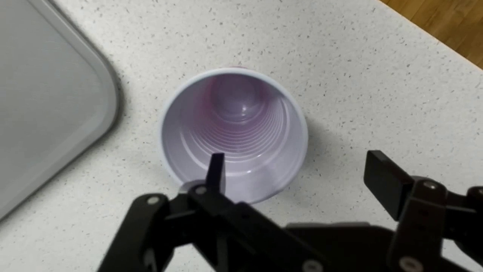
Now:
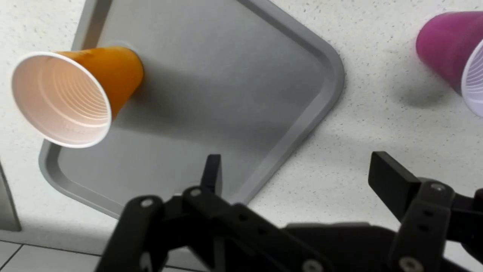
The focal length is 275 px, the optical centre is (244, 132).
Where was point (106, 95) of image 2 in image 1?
out of view
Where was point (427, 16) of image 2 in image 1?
[221, 64]
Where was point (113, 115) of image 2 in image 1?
out of view
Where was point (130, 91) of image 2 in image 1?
out of view
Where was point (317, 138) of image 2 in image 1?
[94, 169]
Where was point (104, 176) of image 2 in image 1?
out of view
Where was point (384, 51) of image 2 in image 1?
[174, 88]
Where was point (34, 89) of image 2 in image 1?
out of view
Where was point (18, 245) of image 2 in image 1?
out of view
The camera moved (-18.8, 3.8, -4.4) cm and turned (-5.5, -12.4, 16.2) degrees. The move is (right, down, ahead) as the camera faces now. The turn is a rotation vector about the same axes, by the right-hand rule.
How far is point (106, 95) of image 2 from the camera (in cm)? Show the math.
In image 1: out of view, so can't triangulate
Depth by eye ≈ 24.2 cm
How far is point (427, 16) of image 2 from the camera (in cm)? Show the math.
In image 1: (221, 64)
Lens distortion: small
Without the rotation = (221, 64) rotated by (5.5, 12.4, -16.2) degrees = (258, 37)
Disparity in x = 258 - 427 = -169 px
Pixels from centre = 258 - 244 = 14 px
Depth = (focal length · move right - pixels from centre · move ahead) / disparity = (275 · (-18.8) - 14 · (-4.4)) / (-169) = (-5170 - (-61.6)) / (-169) = -5108.4 / (-169) = 30.2 cm
